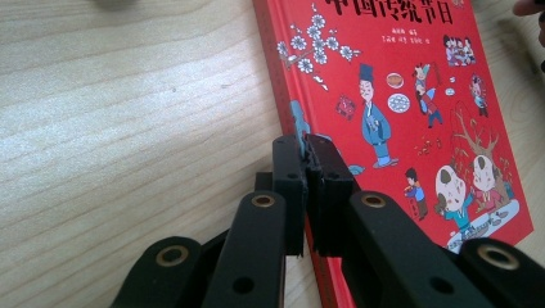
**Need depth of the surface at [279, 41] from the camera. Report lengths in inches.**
From the viewpoint of this photo, the surface at [279, 41] is 4.0 inches away.

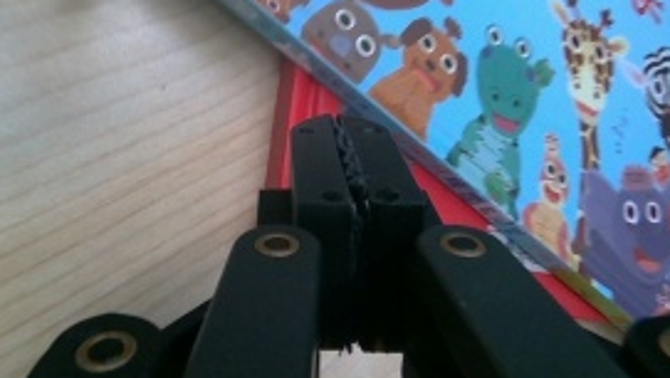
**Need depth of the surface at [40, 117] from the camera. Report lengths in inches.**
From the viewpoint of this photo, the surface at [40, 117] is 4.9 inches away.

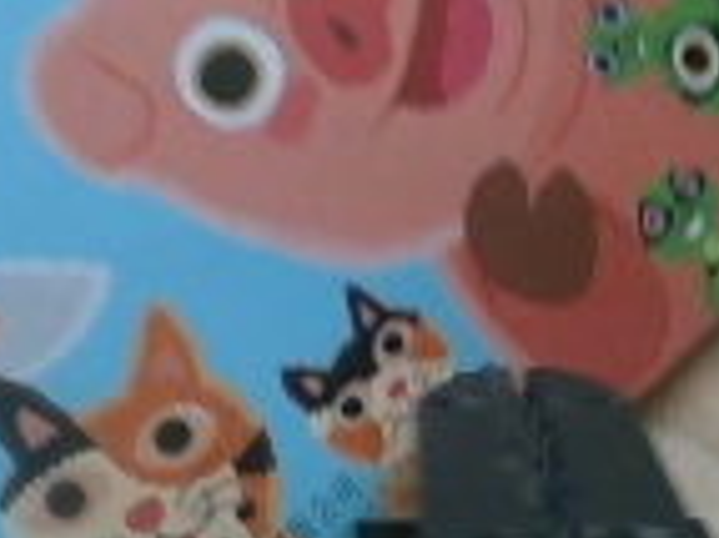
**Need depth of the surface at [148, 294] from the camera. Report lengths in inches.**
From the viewpoint of this photo, the surface at [148, 294] is 3.8 inches away.

